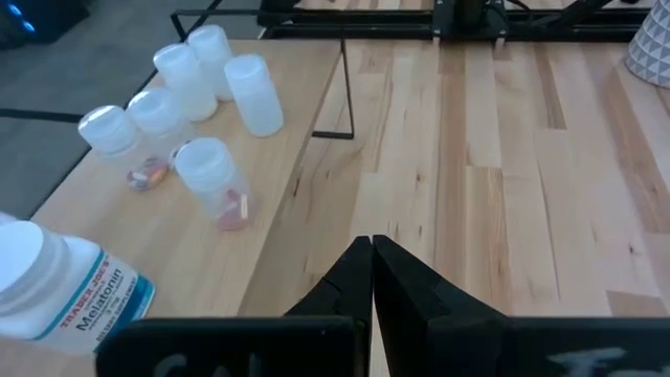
Query: To grasp the cap @ (108, 131), what opening width is needed? [centimeters]
Result: 3.2
Query: Which is the far one, the cap @ (108, 131) or the thin black frame rail @ (336, 135)?
Result: thin black frame rail
